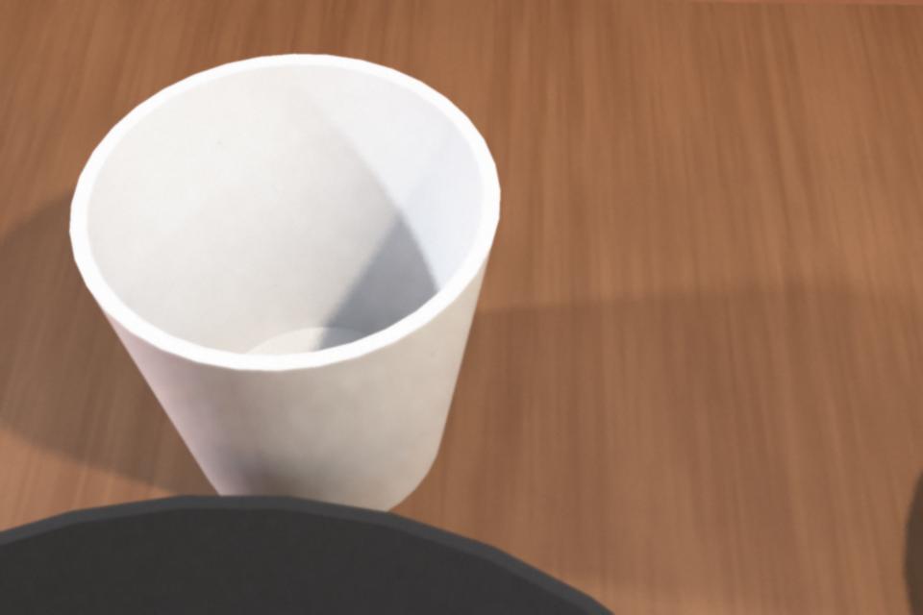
the cup located at (294, 263) distance to camera = 35 cm.
deeper object, the point at (594, 614) vs the point at (429, 232) = The point at (429, 232).
the point at (341, 92) observed depth = 31 cm.
